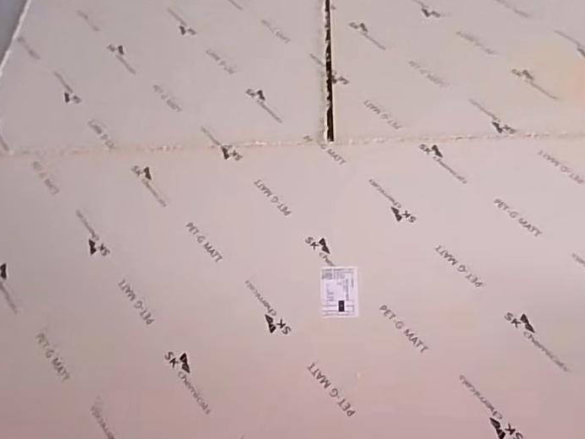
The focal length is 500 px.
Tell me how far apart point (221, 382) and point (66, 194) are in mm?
332

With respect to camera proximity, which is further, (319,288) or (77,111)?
(77,111)

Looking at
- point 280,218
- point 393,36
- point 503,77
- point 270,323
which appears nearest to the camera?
point 270,323

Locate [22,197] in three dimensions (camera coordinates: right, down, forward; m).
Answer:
(-0.338, -0.025, 0.673)

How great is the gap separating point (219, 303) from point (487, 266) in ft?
0.987

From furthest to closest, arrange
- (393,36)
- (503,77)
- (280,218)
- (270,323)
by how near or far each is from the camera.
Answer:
(393,36)
(503,77)
(280,218)
(270,323)

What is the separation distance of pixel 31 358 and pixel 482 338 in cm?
47.3

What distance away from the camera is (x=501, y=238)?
0.560 metres

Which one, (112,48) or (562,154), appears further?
(112,48)

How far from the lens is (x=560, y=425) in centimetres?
44.3

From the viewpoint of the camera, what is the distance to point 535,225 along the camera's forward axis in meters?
0.565

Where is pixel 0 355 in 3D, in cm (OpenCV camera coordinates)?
(-30.9, 14.7, 55.6)

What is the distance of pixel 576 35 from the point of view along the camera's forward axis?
74.0cm

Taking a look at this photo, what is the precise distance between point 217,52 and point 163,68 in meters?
0.082

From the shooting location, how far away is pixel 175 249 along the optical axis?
0.598 meters

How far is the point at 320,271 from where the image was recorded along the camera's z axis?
56.2 cm

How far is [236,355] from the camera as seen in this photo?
20.52 inches

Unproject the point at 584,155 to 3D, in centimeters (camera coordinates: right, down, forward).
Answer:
(36.9, -8.0, 60.9)

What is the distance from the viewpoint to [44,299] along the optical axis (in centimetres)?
58.8

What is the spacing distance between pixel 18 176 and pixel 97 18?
0.310m

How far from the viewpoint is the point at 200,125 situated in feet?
2.313

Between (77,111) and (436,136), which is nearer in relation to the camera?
(436,136)

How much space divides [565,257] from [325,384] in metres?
0.303
